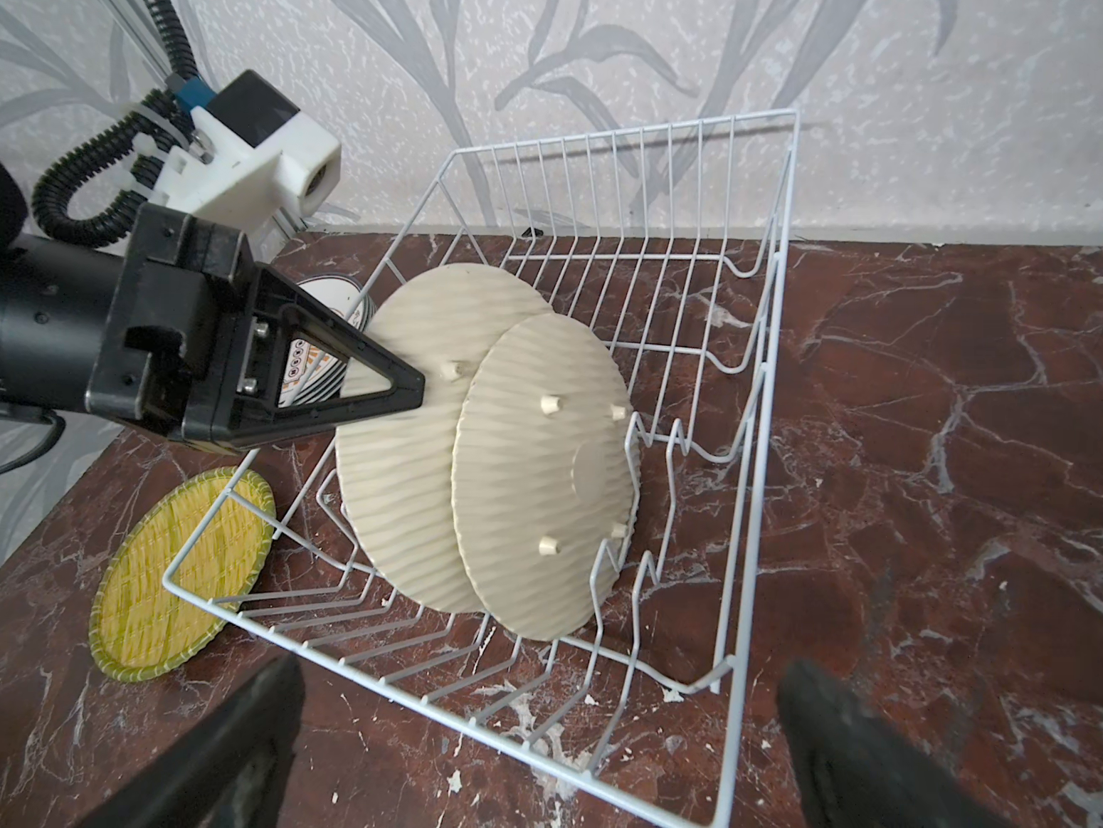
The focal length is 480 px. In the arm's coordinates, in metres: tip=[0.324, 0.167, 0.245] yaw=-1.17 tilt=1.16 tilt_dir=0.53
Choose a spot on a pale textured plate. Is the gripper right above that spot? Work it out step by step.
Pale textured plate: pixel (539, 467)
Spot straight below the gripper: (658, 773)
Error right in the image ≈ -0.032 m
Error up in the image ≈ 0.116 m
Image right, in the arm's axes = (cos(yaw), sin(yaw)) = (cos(-1.17), sin(-1.17)) = (0.390, -0.921)
Image up, in the arm's axes = (-sin(yaw), cos(yaw)) = (0.921, 0.390)
Move = error right · image right + error up · image up = -0.032 · (0.390, -0.921) + 0.116 · (0.921, 0.390) = (0.094, 0.075) m
Goal = tip + move = (0.324, 0.167) + (0.094, 0.075) = (0.418, 0.242) m
Distance to move = √(0.094² + 0.075²) = 0.120 m
Lined up (within 0.02 m)? 0.120 ≥ 0.02, so no
